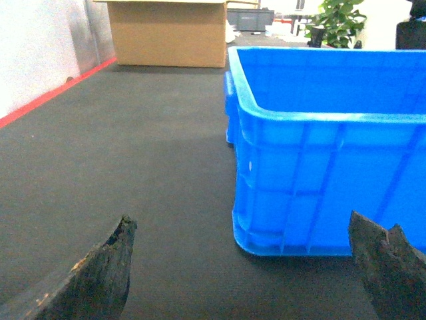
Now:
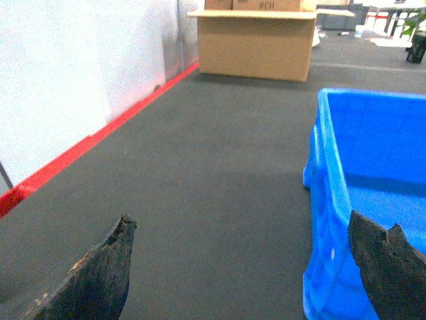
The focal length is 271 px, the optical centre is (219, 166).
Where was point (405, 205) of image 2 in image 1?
hidden
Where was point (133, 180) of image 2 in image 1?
[44, 160]
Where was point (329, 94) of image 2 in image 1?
[238, 50]
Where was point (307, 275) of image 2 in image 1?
[235, 210]
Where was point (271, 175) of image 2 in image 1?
[196, 140]
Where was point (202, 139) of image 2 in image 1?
[122, 118]
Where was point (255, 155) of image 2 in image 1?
[179, 126]
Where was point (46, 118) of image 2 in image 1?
out of view
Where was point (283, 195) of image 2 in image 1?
[208, 154]
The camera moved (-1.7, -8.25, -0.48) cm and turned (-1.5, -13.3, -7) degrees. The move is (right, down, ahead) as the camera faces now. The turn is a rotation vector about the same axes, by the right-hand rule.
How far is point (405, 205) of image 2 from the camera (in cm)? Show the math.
Match in image 1: hidden, so can't triangulate
Depth by eye ≈ 45.7 cm
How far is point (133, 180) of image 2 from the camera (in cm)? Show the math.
Match in image 1: (44, 160)
Lens distortion: small
Without the rotation = (44, 160) rotated by (1.5, 13.3, 7) degrees = (125, 138)
Parallax in y = 138 - 180 = -42 px
Pixels from centre = 138 - 166 = -28 px
Depth = (focal length × move down - pixels from centre × move ahead) / parallax = (271 × (-8.25) - (-28) × (-0.48)) / (-42) = (-2235.75 - 13.44) / (-42) = -2249.19 / (-42) = 53.6 cm
